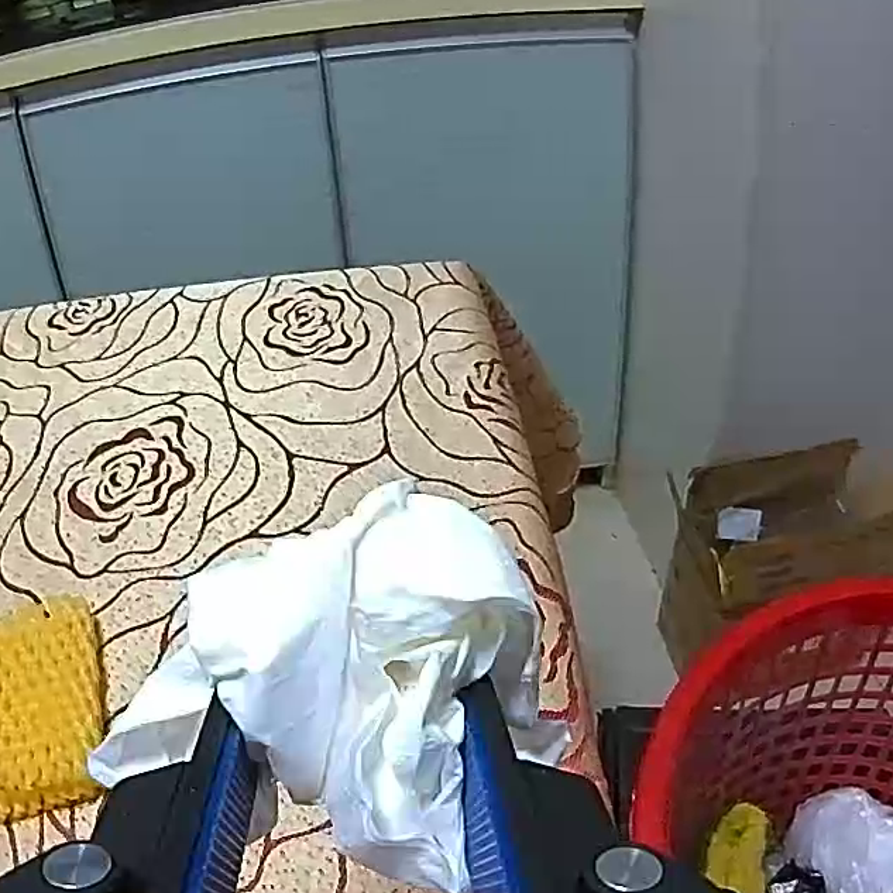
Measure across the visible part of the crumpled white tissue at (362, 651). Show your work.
True span ≈ 4.6 cm
Edge pixels: (312, 804), (417, 487)
Span in the image = √((417 - 312)² + (804 - 487)²) = 334 px
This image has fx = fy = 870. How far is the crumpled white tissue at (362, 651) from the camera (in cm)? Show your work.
Distance from the camera = focal length × true span / span in the image = 870 × 4.6 / 334 = 12.0 cm
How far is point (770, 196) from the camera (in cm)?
77.6
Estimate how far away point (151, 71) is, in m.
0.900
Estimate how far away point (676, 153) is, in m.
0.900
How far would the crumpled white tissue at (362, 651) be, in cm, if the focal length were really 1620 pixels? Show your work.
Distance from the camera = focal length × true span / span in the image = 1620 × 4.6 / 334 = 22.3 cm
